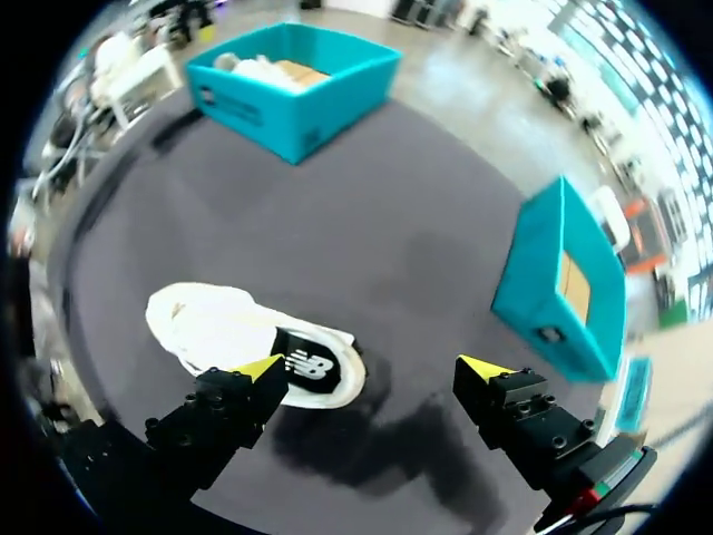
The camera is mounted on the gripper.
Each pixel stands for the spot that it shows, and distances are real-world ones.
From point column 495, row 279 to point column 338, row 177 it is 32.6 cm.
Seen from the camera, point column 462, row 426 lies at a depth of 30.1 cm.
The distance of point column 305, row 125 from point column 559, row 332 is about 51.1 cm.
Looking through the camera, point column 495, row 279 is about 38.5 cm away.
Relative to the camera, point column 392, row 317 sits at a depth of 32.3 cm.
The estimated depth of point column 559, row 332 from the camera is 28.3 cm.
